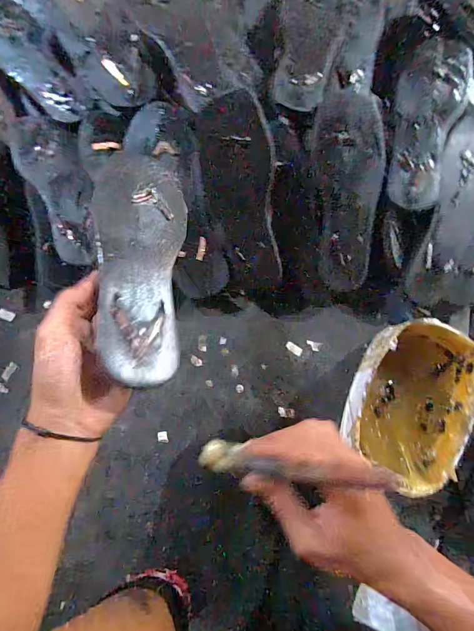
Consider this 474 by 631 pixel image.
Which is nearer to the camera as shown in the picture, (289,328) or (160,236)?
(160,236)

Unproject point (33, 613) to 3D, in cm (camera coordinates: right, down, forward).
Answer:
(-14.5, 21.3, 26.2)

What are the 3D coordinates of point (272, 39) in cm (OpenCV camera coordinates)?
(4.7, -37.2, 49.3)

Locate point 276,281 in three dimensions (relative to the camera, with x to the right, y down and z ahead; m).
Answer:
(0.056, -0.049, 0.522)

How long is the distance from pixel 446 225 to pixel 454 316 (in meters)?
0.133

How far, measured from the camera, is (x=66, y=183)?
1.548 feet

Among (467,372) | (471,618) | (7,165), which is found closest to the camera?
(471,618)

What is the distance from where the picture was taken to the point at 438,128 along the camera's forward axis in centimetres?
47.1

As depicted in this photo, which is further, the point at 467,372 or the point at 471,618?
the point at 467,372

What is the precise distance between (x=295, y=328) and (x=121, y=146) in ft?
1.121

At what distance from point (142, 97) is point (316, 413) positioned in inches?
19.00

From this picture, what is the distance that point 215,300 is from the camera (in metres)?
0.515

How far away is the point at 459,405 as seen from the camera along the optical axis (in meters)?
0.451

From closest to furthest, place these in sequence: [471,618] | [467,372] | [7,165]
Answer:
[471,618] → [467,372] → [7,165]

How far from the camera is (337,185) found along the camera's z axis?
1.562 ft

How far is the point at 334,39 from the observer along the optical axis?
504mm

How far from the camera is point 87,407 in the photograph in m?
0.278

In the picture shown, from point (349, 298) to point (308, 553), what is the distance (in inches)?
13.30

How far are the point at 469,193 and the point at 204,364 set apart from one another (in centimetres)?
42.9

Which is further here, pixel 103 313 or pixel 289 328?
pixel 289 328

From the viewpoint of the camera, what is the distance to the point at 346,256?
50.4 centimetres

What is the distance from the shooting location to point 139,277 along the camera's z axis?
30.7 cm

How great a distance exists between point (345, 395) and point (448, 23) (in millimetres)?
541
